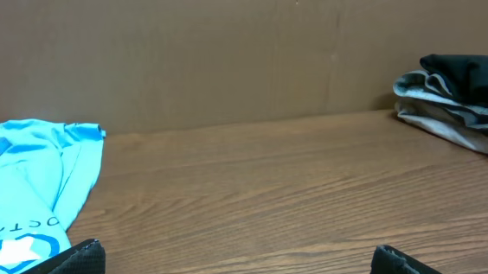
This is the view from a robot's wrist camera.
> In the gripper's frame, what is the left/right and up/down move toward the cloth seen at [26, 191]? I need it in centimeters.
The alignment correction needed for the cloth seen at [26, 191] in gripper coordinates is 28.4 cm to the left and 13.3 cm down.
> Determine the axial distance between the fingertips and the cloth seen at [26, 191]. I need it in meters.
To be level with the cloth seen at [26, 191], the gripper must still advance 0.240 m.
